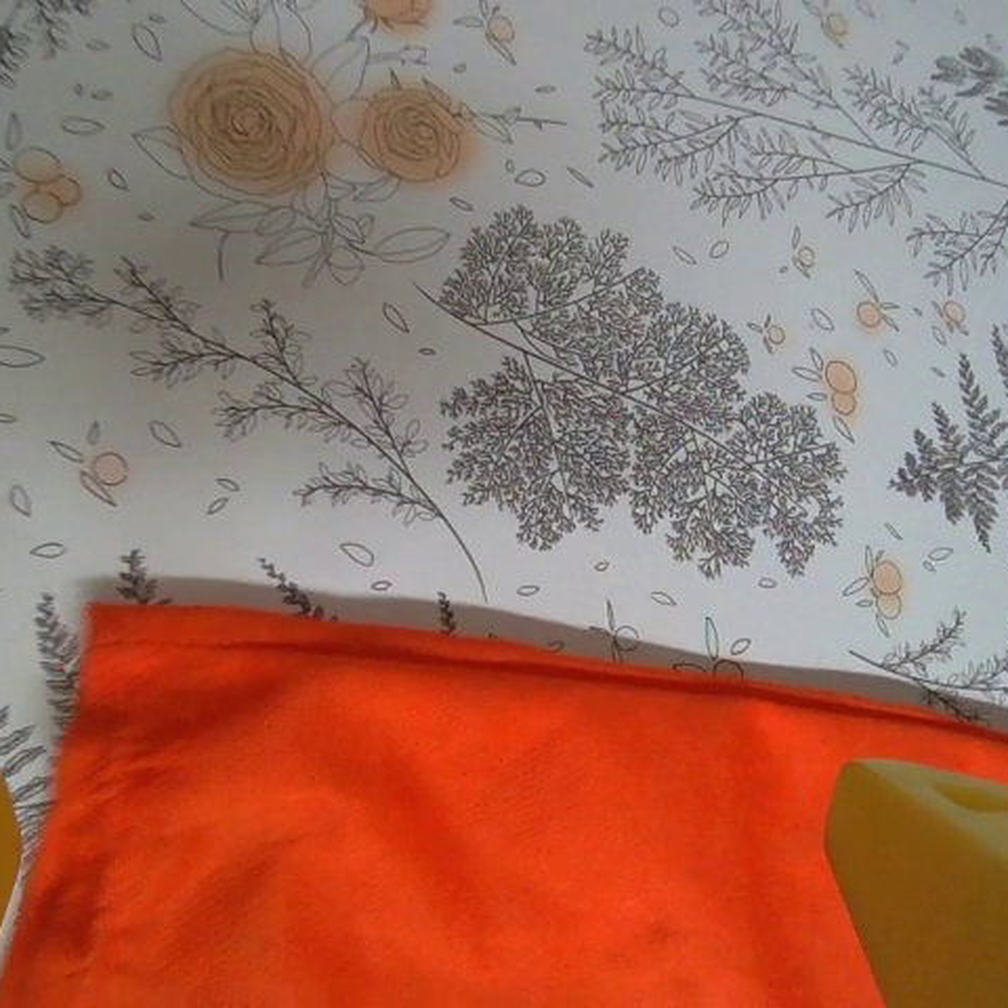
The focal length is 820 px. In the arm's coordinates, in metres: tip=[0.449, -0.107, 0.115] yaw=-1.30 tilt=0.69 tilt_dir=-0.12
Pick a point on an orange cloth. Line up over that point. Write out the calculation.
Orange cloth: at (311, 813)
Going straight down, the gripper lands at: (302, 738)
Error right in the picture: about 0.003 m
Error up in the picture: about -0.016 m
Picture right, in the arm's axes = (cos(yaw), sin(yaw)) = (cos(-1.30), sin(-1.30)) = (0.267, -0.964)
Picture up, in the arm's axes = (-sin(yaw), cos(yaw)) = (0.964, 0.267)
Move = error right * picture right + error up * picture up = 0.003 * (0.267, -0.964) + (-0.016) * (0.964, 0.267) = (-0.015, -0.007) m
Target = tip + move = (0.449, -0.107) + (-0.015, -0.007) = (0.434, -0.114) m
Length of the move = sqrt((-0.015)^2 + (-0.007)^2) = 0.017 m
Already lined up (within 0.02 m)? 0.017 < 0.02, so yes
